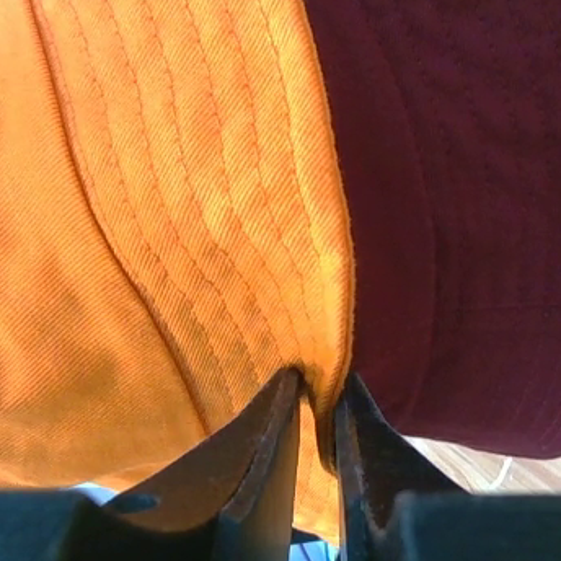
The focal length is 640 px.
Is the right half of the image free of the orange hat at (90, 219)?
yes
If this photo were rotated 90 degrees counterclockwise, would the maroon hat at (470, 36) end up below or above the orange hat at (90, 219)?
above
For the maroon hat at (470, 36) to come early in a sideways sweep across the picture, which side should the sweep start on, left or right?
right
